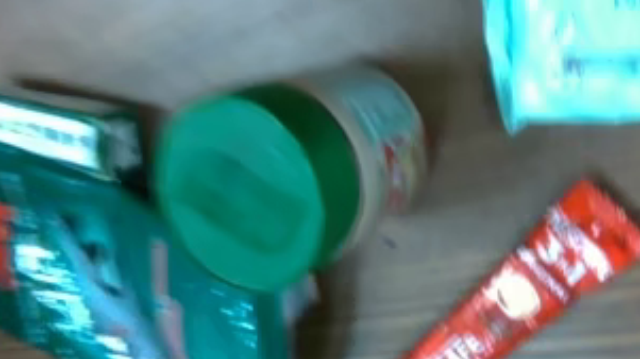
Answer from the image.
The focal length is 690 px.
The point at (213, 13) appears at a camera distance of 313 mm.
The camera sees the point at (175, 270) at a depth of 309 mm.
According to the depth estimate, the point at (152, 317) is 339 mm from the camera.
